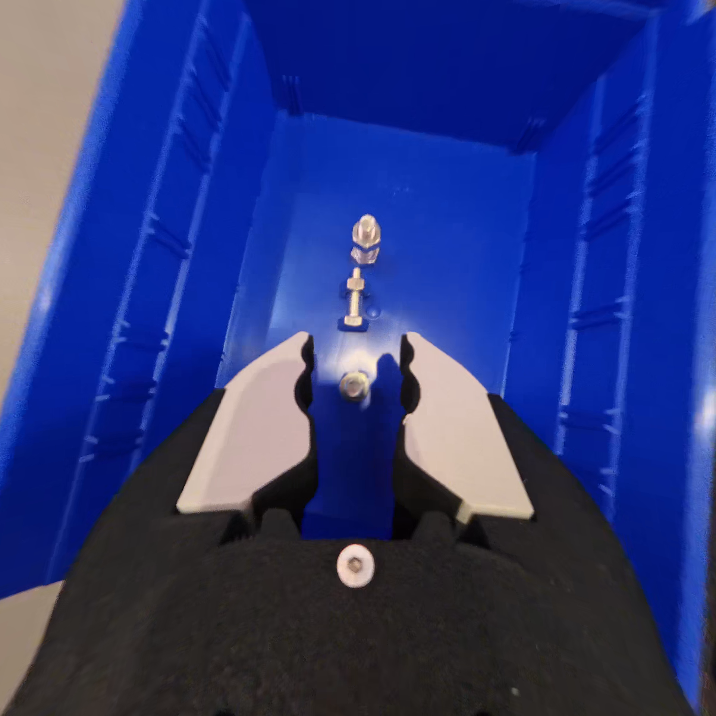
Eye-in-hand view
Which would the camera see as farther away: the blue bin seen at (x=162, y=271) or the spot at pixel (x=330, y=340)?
spot at pixel (x=330, y=340)
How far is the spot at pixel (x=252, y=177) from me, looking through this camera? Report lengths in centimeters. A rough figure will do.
20
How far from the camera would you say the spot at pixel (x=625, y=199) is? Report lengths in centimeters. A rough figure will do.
13
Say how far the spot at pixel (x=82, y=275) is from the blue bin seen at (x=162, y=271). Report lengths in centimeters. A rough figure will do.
4
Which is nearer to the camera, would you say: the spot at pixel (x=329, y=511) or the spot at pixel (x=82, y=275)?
spot at pixel (x=82, y=275)
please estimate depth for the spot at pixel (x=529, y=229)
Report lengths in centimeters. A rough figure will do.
20
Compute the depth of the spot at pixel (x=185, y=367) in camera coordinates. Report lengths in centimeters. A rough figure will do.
16
